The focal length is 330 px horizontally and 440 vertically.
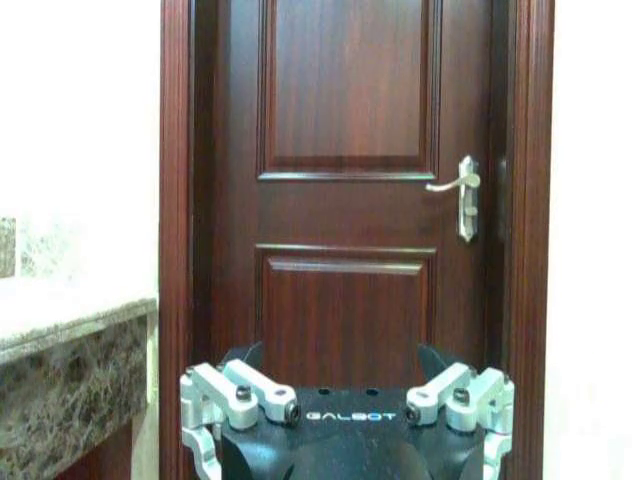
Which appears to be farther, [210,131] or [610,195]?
[210,131]

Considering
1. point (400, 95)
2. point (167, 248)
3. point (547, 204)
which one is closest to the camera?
point (547, 204)

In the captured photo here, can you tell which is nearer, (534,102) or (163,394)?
(534,102)

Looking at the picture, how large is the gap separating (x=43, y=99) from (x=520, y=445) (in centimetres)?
123.4

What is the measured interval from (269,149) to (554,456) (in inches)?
31.57

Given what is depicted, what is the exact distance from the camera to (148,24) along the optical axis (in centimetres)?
76.0

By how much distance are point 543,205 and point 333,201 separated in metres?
0.443

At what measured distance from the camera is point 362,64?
2.602 feet

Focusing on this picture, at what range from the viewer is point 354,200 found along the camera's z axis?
798 millimetres

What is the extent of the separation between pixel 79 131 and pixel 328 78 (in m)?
0.614

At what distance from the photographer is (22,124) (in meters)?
0.794

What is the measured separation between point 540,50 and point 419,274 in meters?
0.420

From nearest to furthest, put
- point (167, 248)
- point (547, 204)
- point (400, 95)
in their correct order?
point (547, 204), point (167, 248), point (400, 95)

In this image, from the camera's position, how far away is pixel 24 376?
0.472 metres

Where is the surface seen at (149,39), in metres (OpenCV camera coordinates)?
(-0.416, -0.365, 0.758)

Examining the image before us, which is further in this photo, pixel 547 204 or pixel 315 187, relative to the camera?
pixel 315 187

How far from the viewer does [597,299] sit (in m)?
0.637

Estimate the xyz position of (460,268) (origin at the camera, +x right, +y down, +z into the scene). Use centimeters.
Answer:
(32.0, 4.1, 76.7)

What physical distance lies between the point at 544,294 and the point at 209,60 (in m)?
0.848

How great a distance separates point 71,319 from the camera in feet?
1.674

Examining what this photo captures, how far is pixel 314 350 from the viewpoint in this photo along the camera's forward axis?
0.813 meters

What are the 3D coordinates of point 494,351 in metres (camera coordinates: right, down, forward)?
(0.369, 0.174, 0.703)

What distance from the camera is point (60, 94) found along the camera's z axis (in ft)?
2.576
